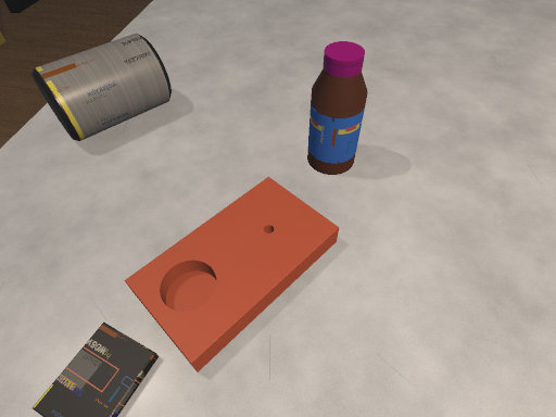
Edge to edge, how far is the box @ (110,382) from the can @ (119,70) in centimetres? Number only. 19.4
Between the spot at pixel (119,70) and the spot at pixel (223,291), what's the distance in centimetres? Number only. 24.3
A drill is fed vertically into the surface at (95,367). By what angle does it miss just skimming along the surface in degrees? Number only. 90
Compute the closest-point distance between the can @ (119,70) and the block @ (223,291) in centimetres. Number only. 16.1
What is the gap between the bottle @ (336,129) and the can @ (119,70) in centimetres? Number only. 16.0
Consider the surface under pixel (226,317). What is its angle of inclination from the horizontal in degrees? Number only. 0
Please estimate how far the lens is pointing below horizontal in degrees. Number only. 51
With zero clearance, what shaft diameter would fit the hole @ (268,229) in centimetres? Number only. 0.8
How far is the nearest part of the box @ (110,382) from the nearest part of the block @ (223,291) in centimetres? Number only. 1.2
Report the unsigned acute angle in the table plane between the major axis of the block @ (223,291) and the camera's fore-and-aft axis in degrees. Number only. 46
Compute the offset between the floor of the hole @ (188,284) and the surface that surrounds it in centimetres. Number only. 1.6
